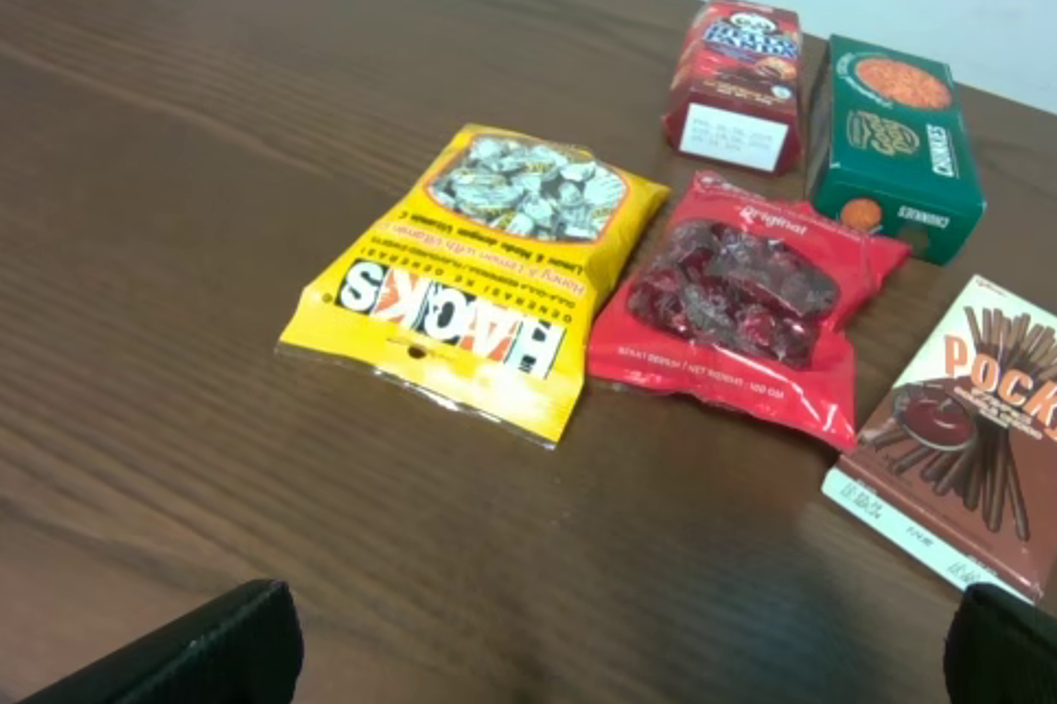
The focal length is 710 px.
> Would the gripper, opening to 2.3 inches, be wide enough for the yellow packet at <454, 302>?
No.
> The red snack packet at <716, 329> is where the yellow packet at <454, 302> has to end up. Which way does it move, left or right?
right
> To get to the teal biscuit box at <891, 171> in this view, which way must the yellow packet at <454, 302> slide, left or right?
right
> If the teal biscuit box at <891, 171> were slid to the yellow packet at <454, 302>, which way would it move in the image, down or up?
down
> In the image, is the teal biscuit box at <891, 171> up or down from the red snack packet at <716, 329>?
up
